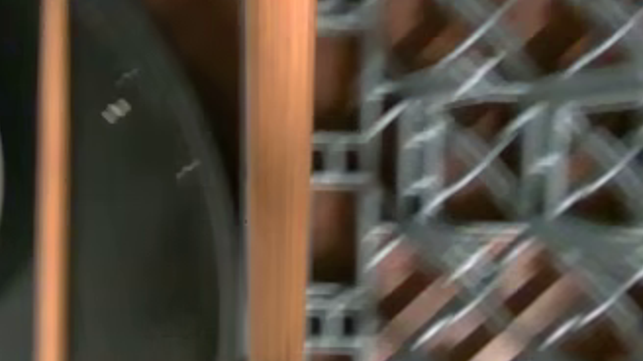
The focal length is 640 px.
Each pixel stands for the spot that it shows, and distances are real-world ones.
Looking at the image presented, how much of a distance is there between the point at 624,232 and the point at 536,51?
0.272 feet

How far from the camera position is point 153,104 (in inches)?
10.37

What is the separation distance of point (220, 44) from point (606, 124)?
0.528 ft

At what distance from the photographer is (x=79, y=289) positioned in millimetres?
267

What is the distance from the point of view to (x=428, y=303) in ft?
0.896

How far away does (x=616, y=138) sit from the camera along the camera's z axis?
10.56 inches

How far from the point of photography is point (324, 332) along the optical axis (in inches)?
10.44

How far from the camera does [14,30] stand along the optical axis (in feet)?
0.843

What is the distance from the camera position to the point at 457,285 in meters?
0.273

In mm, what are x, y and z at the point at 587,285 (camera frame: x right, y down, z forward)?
(110, 44, 274)

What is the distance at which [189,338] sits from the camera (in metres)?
0.272

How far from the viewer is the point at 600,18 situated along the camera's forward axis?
26.4 centimetres

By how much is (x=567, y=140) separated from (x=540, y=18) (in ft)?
0.163

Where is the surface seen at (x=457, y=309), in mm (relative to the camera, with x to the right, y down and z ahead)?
(57, 55, 275)

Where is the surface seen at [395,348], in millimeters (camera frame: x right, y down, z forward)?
(31, 72, 273)

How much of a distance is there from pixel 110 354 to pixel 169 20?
0.146m

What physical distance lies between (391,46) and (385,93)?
1.9cm
